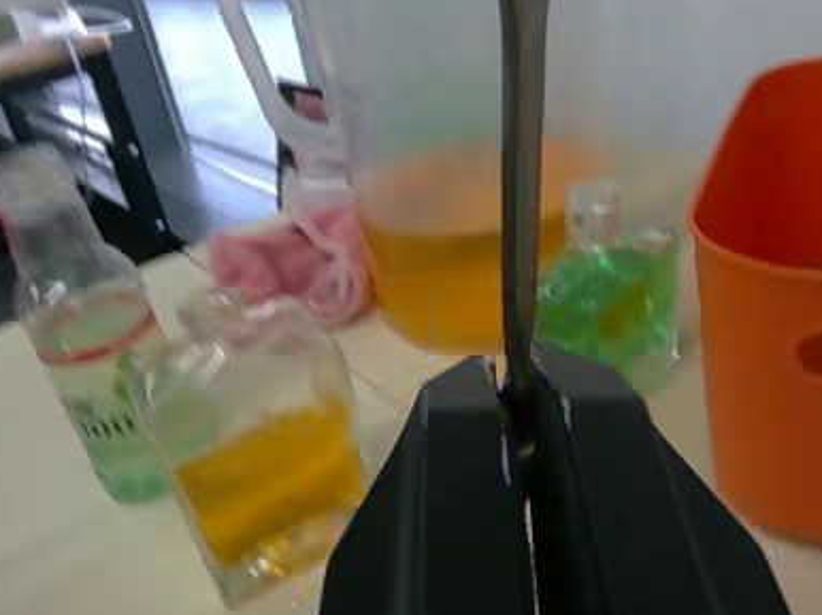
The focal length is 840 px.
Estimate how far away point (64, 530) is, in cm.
46.0
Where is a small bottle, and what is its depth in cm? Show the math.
Pixel: (84, 311)
Edges: (35, 347), (145, 292)
Apparent size = sqrt((145 - 35)^2 + (347 - 292)^2) = 123 px
Real size: about 6.2 cm
Depth = focal length * real size / apparent size = 840 * 6.2 / 123 = 42.3 cm
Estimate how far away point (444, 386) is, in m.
0.08
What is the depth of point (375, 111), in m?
0.52
